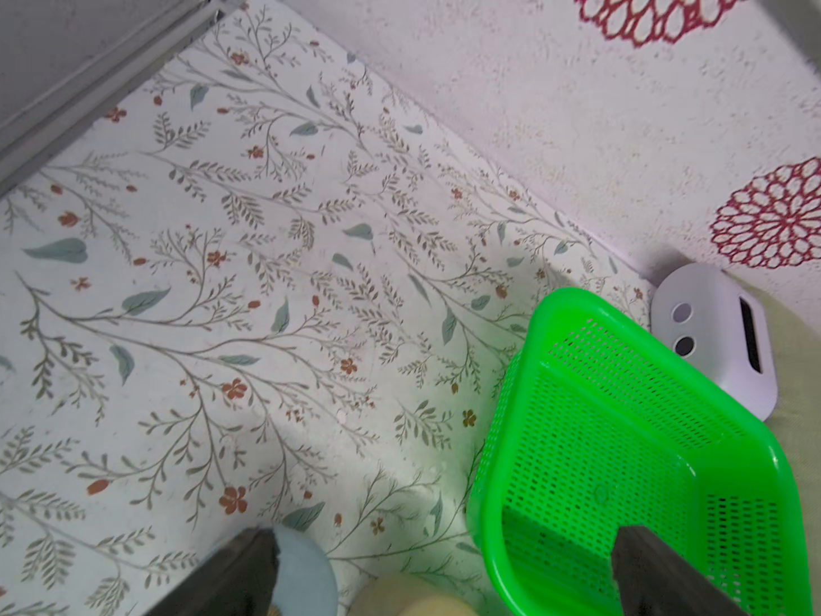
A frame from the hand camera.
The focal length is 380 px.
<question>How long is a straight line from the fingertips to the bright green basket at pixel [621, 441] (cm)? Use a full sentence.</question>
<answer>The straight-line distance between the gripper tips and the bright green basket at pixel [621, 441] is 40.6 cm.</answer>
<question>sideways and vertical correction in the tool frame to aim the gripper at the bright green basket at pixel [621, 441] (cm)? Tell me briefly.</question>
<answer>Move 19.7 cm right and 21.8 cm down.</answer>
